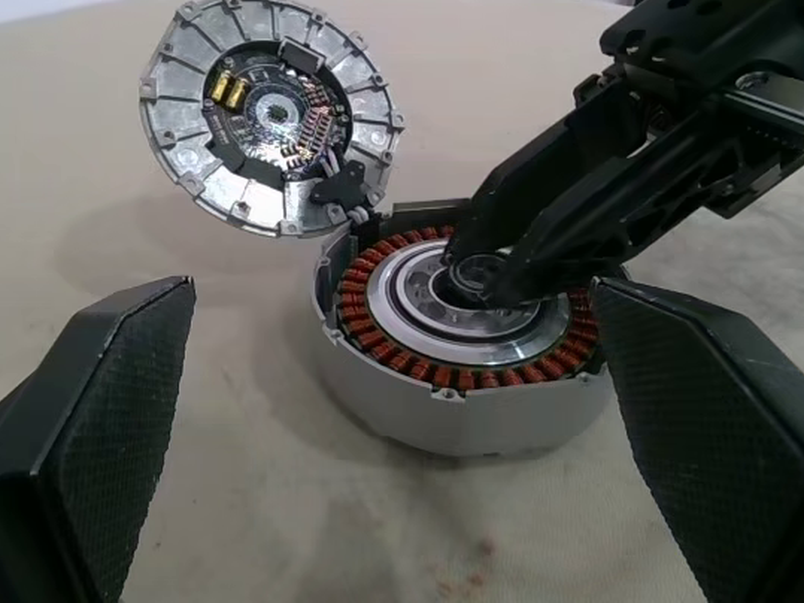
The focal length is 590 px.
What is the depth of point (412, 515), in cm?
14.5
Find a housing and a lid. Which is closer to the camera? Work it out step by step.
Housing: pixel (460, 411), depth ≈ 14.0 cm
Lid: pixel (199, 81), depth ≈ 19.2 cm
Compare the depths: 14.0 < 19.2
Answer: housing
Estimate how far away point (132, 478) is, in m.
0.07
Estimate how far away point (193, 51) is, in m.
0.19
